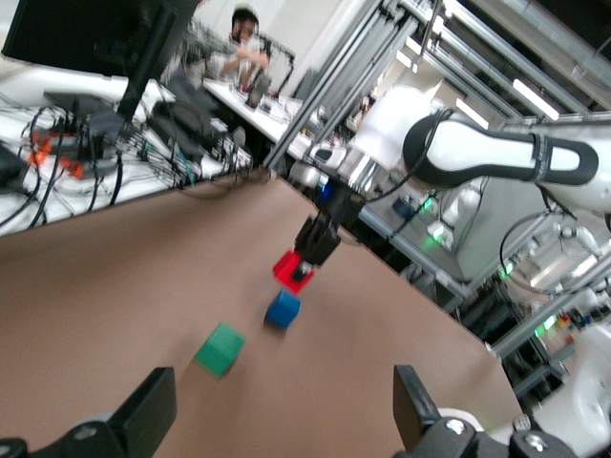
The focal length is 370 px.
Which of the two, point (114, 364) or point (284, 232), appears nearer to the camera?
point (114, 364)

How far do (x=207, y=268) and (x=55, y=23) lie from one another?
0.554 meters

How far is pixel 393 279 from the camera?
1.436 metres

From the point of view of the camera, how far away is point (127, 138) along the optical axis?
0.899 meters

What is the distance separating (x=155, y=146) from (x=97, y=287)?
1.863ft

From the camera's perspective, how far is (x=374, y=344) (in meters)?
0.935

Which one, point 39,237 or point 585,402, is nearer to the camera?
point 39,237

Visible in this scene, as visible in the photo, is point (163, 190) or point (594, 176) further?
point (163, 190)

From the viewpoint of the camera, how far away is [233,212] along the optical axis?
103.0 cm

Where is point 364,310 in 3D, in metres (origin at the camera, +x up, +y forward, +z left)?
(-0.221, 1.057, -0.159)

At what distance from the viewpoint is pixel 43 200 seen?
59.8 centimetres

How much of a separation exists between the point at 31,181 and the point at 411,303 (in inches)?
46.07

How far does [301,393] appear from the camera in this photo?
25.12 inches

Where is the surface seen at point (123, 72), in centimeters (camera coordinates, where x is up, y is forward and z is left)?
(42.3, 96.3, 48.5)

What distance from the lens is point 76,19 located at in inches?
29.09

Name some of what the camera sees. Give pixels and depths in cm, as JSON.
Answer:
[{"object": "blue block", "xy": [284, 309], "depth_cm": 72.7}, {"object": "red block", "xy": [294, 270], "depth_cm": 60.7}]

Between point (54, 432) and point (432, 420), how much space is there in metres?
0.425

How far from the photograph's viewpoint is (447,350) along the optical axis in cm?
120.3
